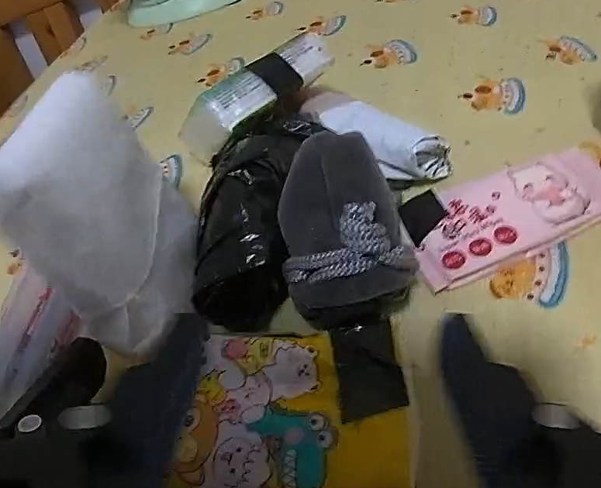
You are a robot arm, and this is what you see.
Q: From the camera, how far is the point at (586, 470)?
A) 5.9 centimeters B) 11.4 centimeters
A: A
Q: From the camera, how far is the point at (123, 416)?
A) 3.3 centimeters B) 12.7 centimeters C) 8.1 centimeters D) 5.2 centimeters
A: C
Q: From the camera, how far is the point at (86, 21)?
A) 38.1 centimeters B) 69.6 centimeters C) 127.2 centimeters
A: B
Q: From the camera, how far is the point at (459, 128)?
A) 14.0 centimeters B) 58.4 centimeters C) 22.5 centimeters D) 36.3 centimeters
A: C
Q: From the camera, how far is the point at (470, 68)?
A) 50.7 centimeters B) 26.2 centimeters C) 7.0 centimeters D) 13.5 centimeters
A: B
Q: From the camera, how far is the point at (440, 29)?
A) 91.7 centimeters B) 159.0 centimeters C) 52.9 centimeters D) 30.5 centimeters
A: D
